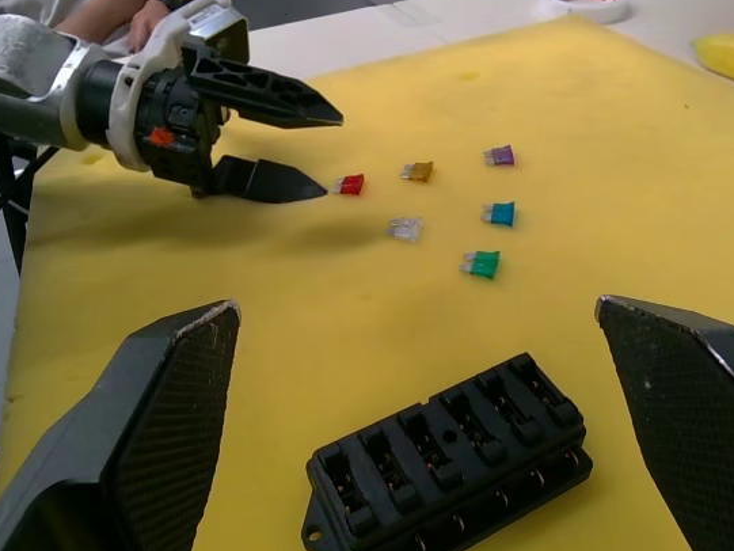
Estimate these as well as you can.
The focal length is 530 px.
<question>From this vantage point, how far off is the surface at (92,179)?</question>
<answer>37.2 cm</answer>
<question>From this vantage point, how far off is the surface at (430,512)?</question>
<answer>16.6 cm</answer>
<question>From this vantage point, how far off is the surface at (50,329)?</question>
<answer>27.2 cm</answer>
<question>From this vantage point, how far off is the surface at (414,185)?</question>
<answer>33.7 cm</answer>
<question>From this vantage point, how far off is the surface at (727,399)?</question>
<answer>6.8 cm</answer>
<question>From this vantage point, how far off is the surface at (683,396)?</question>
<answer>7.7 cm</answer>
